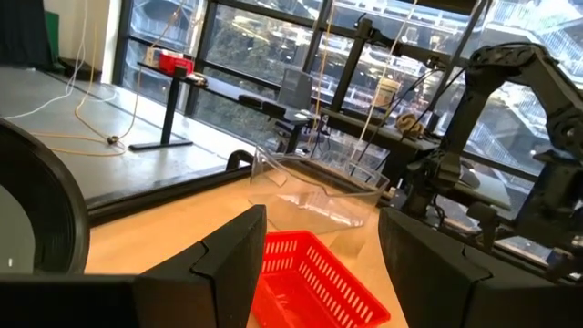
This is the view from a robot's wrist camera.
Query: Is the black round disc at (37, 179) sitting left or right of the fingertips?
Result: Left, as far as I can tell.
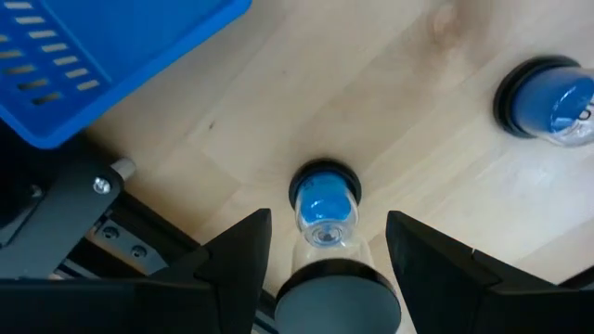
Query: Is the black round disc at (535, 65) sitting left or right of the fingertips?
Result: Right, as far as I can tell.
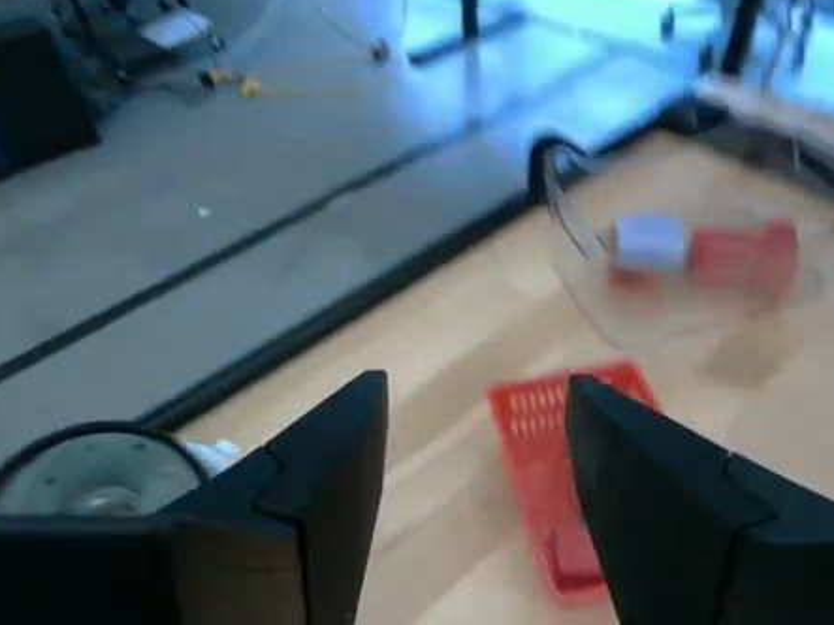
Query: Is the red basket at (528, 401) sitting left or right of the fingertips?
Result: Right, as far as I can tell.
